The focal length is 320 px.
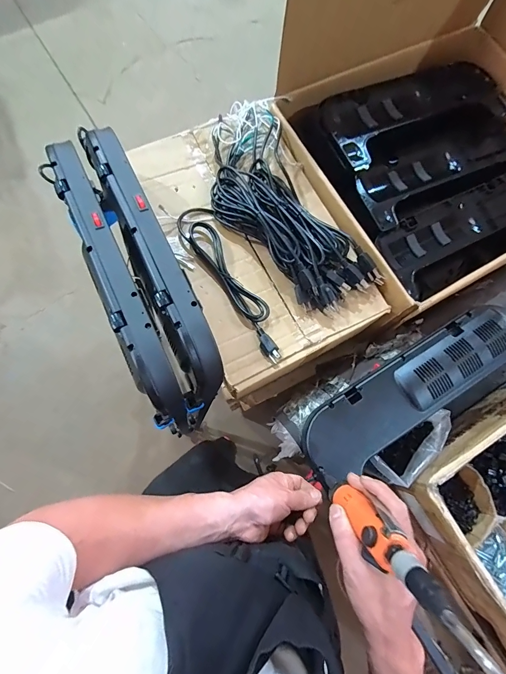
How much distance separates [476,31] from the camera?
0.76m

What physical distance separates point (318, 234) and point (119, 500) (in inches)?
20.73

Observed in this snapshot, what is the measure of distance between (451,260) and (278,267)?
515mm

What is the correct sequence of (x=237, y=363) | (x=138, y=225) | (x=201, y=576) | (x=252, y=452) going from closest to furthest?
(x=201, y=576) → (x=138, y=225) → (x=237, y=363) → (x=252, y=452)

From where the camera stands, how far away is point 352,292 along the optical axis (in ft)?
2.00

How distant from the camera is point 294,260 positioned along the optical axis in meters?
0.58

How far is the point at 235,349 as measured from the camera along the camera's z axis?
0.57 m

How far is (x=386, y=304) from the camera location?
0.60 m

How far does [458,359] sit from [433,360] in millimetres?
45

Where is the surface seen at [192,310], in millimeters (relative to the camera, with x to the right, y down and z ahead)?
(-83, -37, 439)

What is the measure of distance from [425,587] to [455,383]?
401mm

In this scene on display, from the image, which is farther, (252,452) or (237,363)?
(252,452)

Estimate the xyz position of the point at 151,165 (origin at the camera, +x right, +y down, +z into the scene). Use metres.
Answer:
(-0.209, -0.354, 0.659)

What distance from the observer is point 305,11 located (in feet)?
1.79

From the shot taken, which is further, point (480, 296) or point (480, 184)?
point (480, 184)

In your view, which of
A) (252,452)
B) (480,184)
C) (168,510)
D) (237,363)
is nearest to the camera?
(168,510)

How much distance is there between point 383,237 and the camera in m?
0.70

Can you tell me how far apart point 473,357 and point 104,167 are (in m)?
0.70

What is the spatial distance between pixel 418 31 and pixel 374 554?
99.9 centimetres

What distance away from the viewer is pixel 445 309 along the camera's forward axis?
69.0cm

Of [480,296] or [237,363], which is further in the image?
[480,296]

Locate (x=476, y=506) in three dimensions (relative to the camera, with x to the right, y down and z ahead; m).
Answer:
(0.492, 0.373, 0.702)

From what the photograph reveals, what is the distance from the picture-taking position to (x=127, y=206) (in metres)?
0.47
